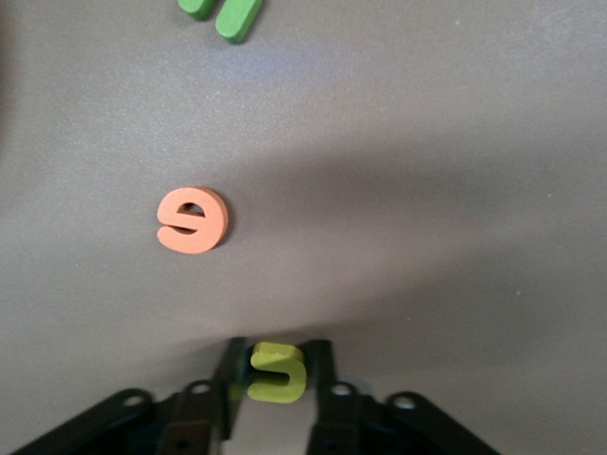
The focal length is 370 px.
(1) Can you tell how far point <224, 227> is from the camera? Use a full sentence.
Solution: From the viewpoint of this photo, point <224, 227> is 14.0 cm away.
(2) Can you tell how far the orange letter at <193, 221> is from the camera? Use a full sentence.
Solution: From the viewpoint of this photo, the orange letter at <193, 221> is 13.8 cm away.
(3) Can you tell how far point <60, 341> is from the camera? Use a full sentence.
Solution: From the viewpoint of this photo, point <60, 341> is 15.7 cm away.
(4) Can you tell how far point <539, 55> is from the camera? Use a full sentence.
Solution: From the viewpoint of this photo, point <539, 55> is 13.3 cm away.
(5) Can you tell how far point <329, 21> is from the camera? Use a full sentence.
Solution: From the viewpoint of this photo, point <329, 21> is 13.1 cm away.
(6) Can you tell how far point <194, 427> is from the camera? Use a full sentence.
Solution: From the viewpoint of this photo, point <194, 427> is 9.3 cm away.
